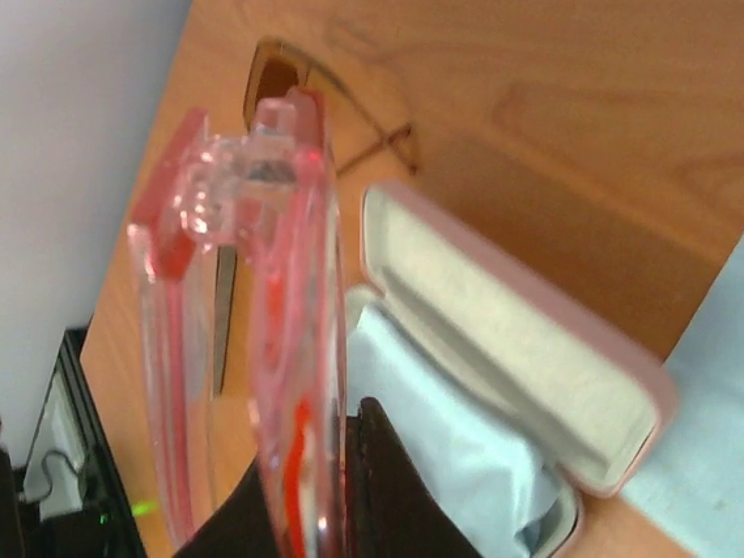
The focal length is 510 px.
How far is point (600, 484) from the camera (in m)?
0.20
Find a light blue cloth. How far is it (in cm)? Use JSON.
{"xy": [484, 473], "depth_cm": 22.4}
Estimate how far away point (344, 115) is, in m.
0.35
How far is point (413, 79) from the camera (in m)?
0.31
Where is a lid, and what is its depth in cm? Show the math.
Pixel: (539, 358)
Opposite edges: (364, 206), (647, 448)
Size in pixels = √((647 - 364)² + (448 - 206)²) = 372 px
Real size ≈ 16.2 cm
Depth = focal length · real size / size in pixels = 510 · 16.2 / 372 = 22.2 cm
